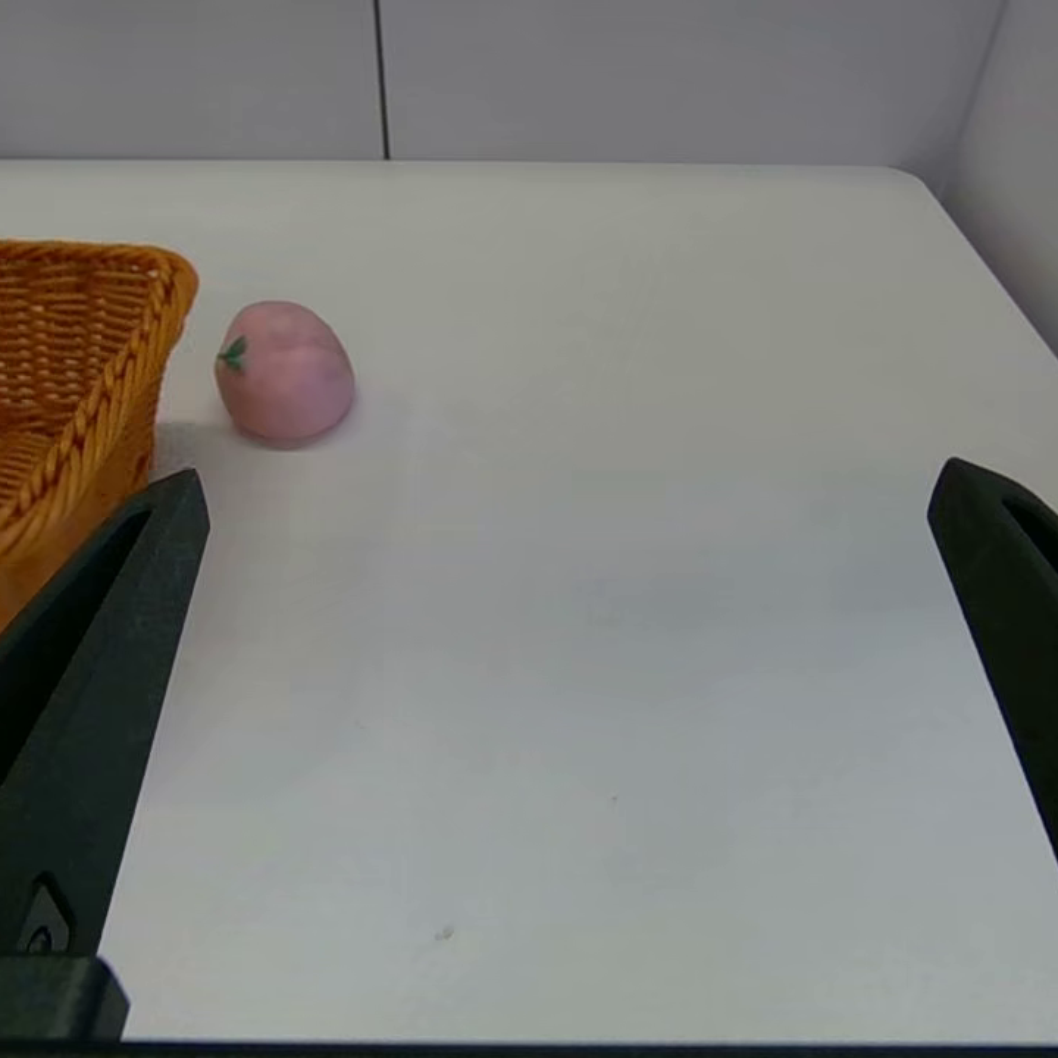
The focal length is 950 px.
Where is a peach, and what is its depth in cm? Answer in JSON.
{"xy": [285, 376], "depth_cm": 40.2}
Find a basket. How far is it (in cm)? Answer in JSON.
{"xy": [96, 443], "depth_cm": 31.5}
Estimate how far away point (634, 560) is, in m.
0.36
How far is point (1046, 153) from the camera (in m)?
0.54
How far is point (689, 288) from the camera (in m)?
0.53
